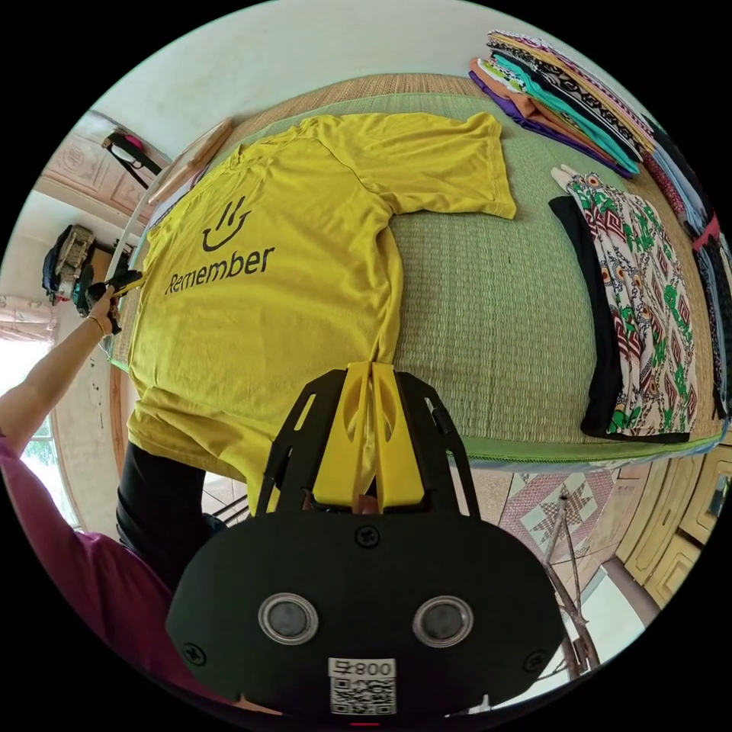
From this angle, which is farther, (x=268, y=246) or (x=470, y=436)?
(x=268, y=246)

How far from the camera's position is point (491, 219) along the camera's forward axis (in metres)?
0.17

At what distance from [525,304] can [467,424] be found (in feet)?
0.40

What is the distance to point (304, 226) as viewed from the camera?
220 mm

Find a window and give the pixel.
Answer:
(18, 361)

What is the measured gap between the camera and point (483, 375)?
160 millimetres

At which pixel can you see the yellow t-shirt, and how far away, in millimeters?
[290,282], 212 millimeters

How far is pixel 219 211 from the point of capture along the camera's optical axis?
28.5cm

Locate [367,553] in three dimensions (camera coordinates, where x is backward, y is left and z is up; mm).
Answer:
(-41, -1, -44)

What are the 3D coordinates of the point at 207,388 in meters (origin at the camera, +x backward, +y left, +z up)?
(-0.229, 0.201, -0.022)

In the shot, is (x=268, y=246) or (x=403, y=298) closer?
(x=403, y=298)

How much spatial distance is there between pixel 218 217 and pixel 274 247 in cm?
21.6

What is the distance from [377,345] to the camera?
0.18 meters

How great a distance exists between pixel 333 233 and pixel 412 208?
9.0 centimetres

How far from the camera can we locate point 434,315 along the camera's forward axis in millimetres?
177

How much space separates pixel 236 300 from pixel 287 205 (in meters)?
0.15

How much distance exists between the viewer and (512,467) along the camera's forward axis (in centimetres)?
15.5

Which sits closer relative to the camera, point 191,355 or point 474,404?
point 474,404

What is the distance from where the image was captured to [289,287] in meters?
0.21
